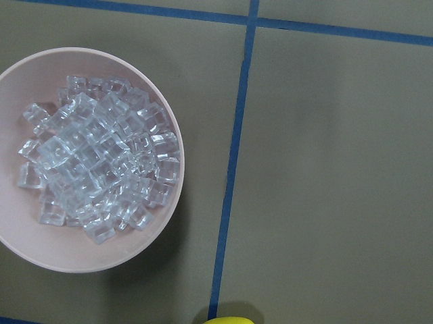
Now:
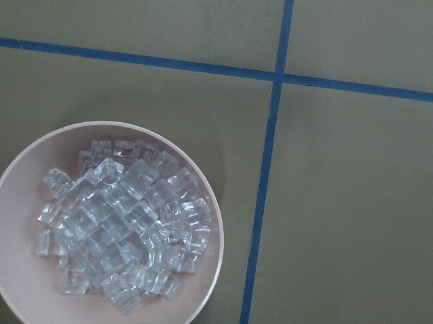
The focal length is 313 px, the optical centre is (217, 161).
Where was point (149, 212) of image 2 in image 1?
[120, 144]
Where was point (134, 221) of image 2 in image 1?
[106, 152]
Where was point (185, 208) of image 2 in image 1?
[154, 140]
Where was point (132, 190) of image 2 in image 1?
[105, 123]
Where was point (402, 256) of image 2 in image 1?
[378, 199]
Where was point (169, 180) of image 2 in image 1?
[139, 112]
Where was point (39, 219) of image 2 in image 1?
[19, 152]
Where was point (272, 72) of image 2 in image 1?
[246, 16]
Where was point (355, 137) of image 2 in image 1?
[329, 79]
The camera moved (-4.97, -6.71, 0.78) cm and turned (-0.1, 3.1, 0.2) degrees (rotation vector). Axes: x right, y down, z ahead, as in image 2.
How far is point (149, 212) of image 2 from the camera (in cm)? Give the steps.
In image 1: (120, 144)
Lens distortion: small
Without the rotation = (120, 144) rotated by (0.1, -3.1, -0.2) degrees = (101, 144)
Parallax in y = 144 - 212 = -68 px
Pixels from centre = 144 - 161 = -17 px
Depth = (focal length · move down - pixels from centre · move ahead) / parallax = (313 · (-6.71) - (-17) · 0.78) / (-68) = (-2100.23 - (-13.26)) / (-68) = -2086.97 / (-68) = 30.7 cm
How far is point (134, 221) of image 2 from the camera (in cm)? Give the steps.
In image 1: (106, 152)
Lens distortion: small
Without the rotation = (106, 152) rotated by (0.1, -3.1, -0.2) degrees = (87, 152)
Parallax in y = 152 - 221 = -69 px
Pixels from centre = 152 - 161 = -9 px
Depth = (focal length · move down - pixels from centre · move ahead) / parallax = (313 · (-6.71) - (-9) · 0.78) / (-69) = (-2100.23 - (-7.02)) / (-69) = -2093.21 / (-69) = 30.3 cm
